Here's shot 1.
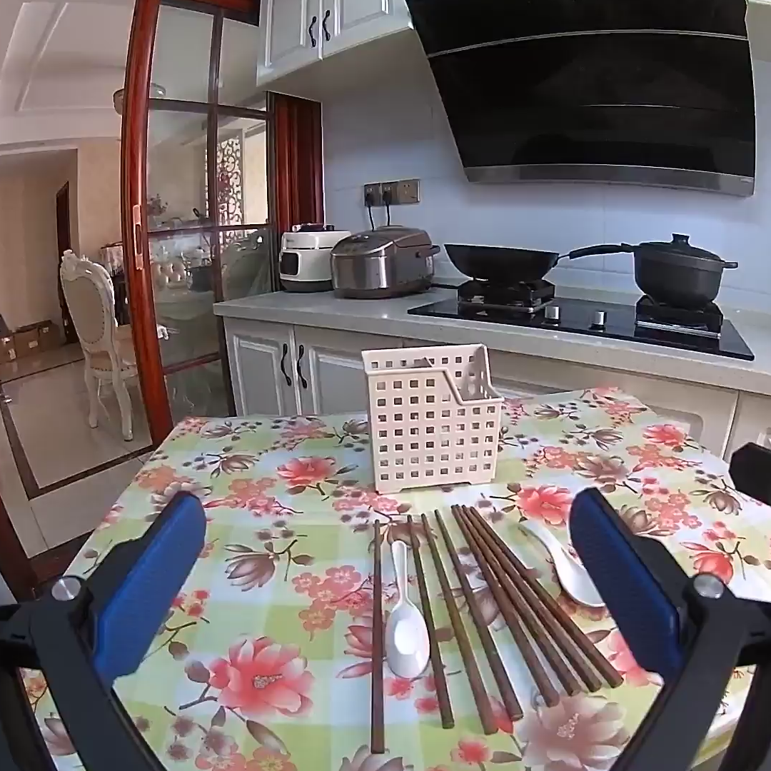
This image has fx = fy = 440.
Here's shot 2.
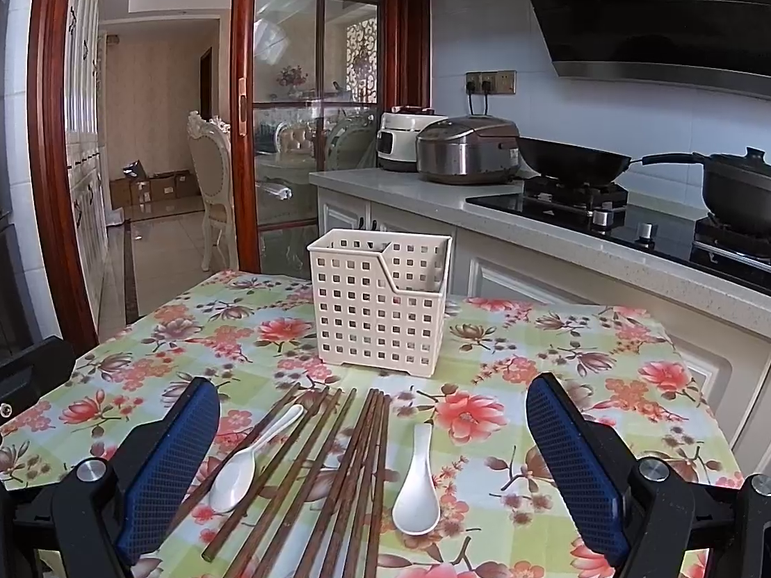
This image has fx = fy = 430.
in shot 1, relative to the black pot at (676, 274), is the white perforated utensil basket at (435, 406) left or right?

Left.

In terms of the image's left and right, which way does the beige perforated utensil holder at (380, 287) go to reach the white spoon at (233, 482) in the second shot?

Left.

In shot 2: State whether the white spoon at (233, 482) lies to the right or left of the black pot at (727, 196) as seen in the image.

Left.

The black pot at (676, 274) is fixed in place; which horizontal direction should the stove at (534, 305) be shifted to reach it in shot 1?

Right.

